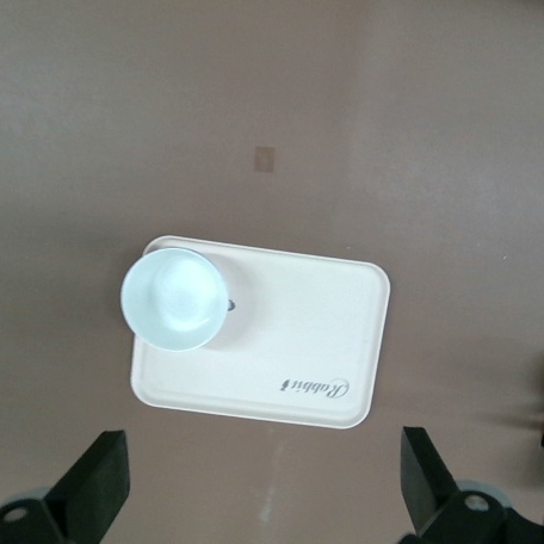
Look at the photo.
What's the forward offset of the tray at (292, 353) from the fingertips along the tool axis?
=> 42.1 centimetres
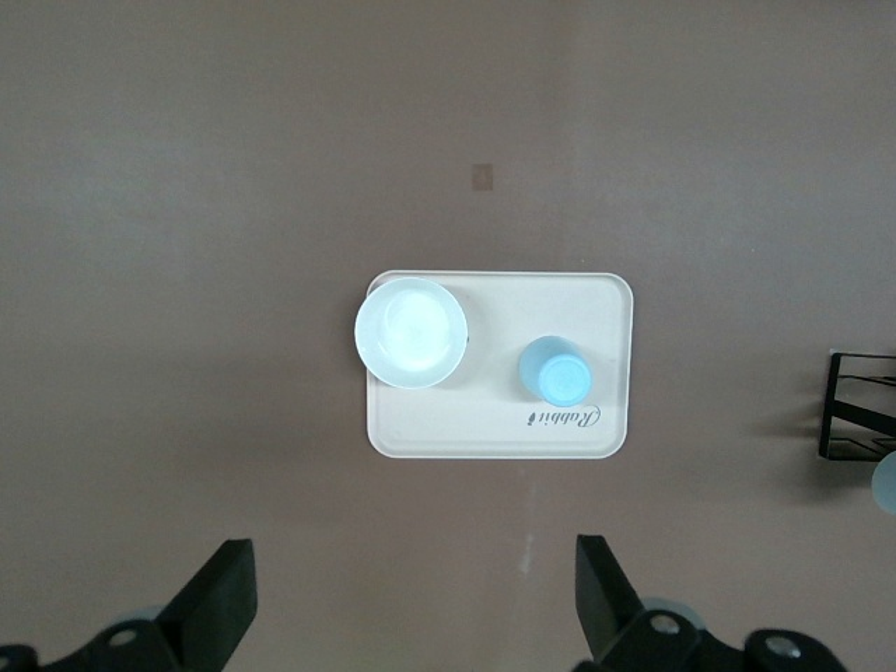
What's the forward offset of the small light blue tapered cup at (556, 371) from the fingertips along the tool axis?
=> 38.9 centimetres
